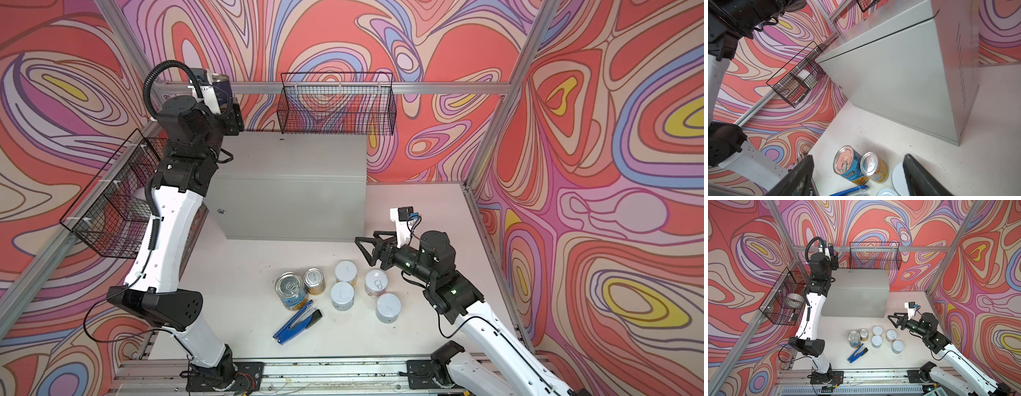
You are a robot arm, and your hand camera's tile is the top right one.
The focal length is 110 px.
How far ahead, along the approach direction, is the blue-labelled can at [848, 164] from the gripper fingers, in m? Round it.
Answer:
0.15 metres
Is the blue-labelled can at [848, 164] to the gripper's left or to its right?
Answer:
left
